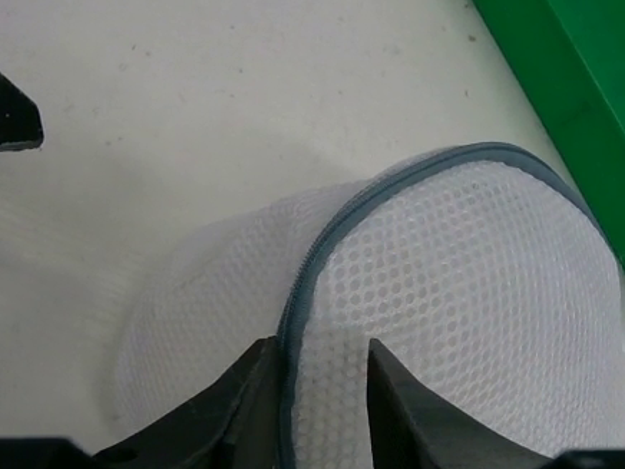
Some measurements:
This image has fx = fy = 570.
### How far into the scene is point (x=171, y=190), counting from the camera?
It's about 30.4 centimeters away.

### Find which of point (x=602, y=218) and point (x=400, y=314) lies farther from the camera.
I'd go with point (x=602, y=218).

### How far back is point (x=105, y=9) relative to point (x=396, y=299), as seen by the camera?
It's 16.4 centimeters deeper.

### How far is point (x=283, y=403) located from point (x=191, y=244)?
The distance is about 16.3 centimeters.

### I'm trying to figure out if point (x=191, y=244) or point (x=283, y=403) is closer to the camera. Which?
It looks like point (x=283, y=403) is nearer.

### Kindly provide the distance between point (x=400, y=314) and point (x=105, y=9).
Around 25.8 centimeters.

